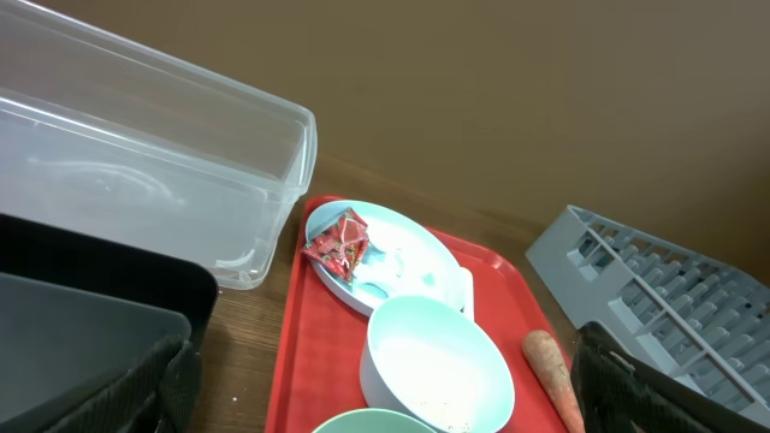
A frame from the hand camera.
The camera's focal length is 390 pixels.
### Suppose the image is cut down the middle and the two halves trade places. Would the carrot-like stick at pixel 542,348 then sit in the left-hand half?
Yes

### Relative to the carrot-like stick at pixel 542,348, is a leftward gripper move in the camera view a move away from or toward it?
Away from

